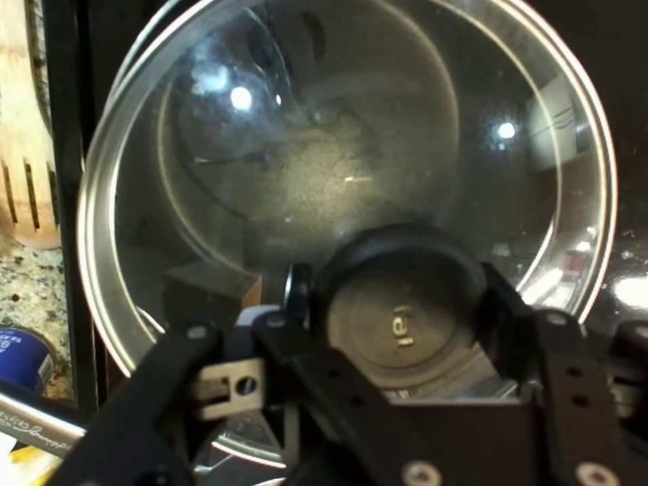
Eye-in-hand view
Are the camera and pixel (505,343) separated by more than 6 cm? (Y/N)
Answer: Y
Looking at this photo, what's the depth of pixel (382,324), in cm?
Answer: 14.2 cm
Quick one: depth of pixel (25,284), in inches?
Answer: 14.9 in
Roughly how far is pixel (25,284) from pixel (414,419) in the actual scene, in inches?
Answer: 14.9 in
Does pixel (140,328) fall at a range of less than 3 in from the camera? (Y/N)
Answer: N
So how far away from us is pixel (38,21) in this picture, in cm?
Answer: 30.1 cm
